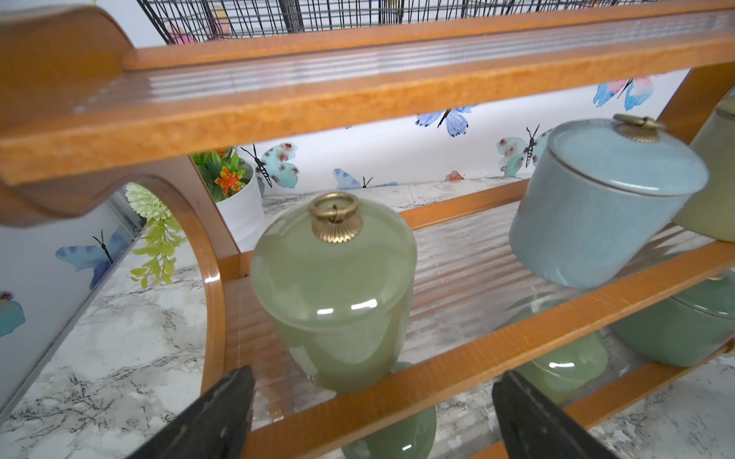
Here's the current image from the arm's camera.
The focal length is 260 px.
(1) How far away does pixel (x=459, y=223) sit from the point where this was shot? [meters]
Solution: 0.246
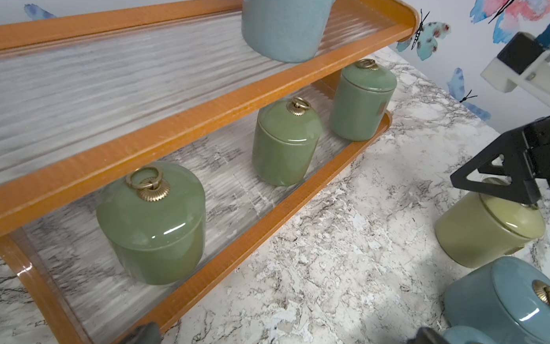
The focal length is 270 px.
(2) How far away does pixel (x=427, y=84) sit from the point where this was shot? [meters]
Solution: 0.640
